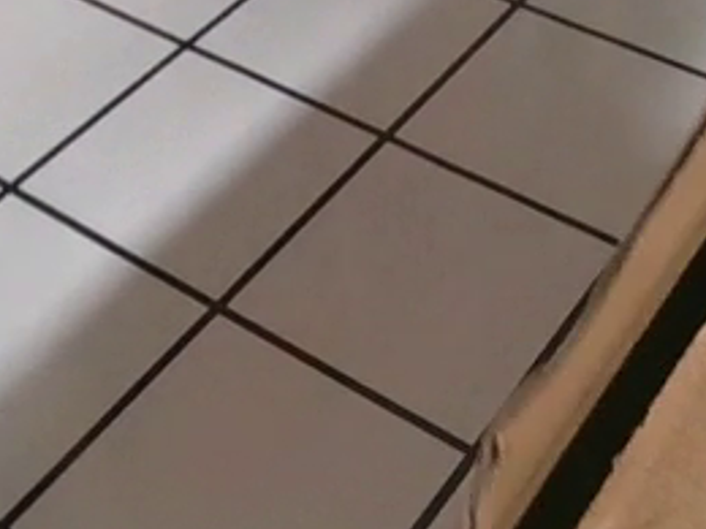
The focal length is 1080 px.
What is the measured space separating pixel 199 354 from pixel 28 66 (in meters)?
0.169

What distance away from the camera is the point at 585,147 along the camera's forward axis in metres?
0.404

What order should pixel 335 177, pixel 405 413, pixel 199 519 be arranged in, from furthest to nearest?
pixel 335 177
pixel 405 413
pixel 199 519

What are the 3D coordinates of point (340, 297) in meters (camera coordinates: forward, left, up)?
(0.361, 0.004, -0.011)

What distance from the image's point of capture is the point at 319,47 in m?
0.448

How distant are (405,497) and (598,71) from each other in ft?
0.677

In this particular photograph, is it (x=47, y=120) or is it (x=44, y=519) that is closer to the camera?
(x=44, y=519)

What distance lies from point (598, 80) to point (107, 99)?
0.639 ft

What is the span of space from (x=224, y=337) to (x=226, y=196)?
0.211ft

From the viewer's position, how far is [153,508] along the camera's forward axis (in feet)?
1.020

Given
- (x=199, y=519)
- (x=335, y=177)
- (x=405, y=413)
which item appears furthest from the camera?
(x=335, y=177)

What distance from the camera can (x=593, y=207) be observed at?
384 millimetres

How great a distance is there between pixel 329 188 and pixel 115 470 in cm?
13.2

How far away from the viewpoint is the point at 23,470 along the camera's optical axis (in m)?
0.320

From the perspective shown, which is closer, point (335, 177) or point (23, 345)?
point (23, 345)

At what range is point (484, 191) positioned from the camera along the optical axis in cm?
39.1

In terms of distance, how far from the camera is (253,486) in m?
0.315

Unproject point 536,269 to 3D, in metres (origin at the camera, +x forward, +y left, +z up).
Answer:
(0.366, -0.062, -0.002)

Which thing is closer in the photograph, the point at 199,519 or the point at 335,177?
the point at 199,519

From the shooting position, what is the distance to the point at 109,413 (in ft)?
1.093

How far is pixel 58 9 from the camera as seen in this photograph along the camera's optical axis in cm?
46.9

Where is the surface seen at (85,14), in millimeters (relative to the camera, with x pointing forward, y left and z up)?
(467, 115, 106)

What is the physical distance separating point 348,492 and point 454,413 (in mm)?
42
